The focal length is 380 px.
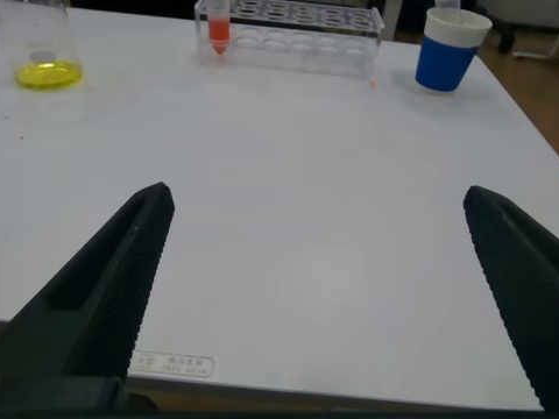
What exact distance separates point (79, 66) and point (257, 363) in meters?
0.41

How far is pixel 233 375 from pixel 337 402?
0.06 meters

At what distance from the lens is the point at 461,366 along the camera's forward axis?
0.23 m

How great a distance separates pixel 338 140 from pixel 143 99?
0.23m

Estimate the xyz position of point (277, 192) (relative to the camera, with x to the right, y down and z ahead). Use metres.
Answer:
(-0.001, -0.015, 0.335)

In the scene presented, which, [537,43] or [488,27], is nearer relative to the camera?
[488,27]

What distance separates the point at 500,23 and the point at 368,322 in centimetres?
319.8

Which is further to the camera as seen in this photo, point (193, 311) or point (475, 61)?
point (475, 61)

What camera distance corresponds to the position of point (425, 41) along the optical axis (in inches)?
18.61

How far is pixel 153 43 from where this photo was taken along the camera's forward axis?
55.3 cm

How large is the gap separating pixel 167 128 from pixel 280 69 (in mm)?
201

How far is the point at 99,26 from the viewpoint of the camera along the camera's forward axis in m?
0.59

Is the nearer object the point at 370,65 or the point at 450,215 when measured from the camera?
the point at 450,215

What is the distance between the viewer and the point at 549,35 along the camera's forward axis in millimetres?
3102

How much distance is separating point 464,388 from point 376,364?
0.172 feet

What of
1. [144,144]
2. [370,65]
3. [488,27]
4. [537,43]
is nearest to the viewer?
[144,144]

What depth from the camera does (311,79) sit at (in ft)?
1.66

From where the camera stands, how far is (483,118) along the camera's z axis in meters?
0.46

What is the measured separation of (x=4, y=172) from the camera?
1.084 ft

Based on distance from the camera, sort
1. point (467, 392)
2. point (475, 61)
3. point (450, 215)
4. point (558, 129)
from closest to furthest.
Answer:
point (467, 392), point (450, 215), point (475, 61), point (558, 129)

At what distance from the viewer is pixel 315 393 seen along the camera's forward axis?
212mm

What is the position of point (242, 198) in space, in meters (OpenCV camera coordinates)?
(-0.031, -0.010, 0.327)

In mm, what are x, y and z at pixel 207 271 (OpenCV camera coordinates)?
(-50, 44, 269)
